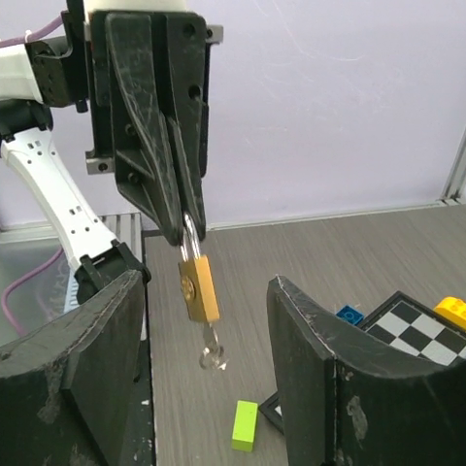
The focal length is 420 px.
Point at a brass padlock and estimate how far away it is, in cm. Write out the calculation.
Pixel: (194, 267)
Edge pixels: (191, 258), (205, 323)
Size in pixels = sqrt((205 - 191)^2 + (323 - 258)^2) = 66 px
Actual size: about 3.1 cm
Depth = focal length * actual size / size in pixels = 420 * 3.1 / 66 = 19.7 cm
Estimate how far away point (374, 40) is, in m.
0.751
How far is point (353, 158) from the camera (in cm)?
89.8
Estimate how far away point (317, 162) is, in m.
0.889
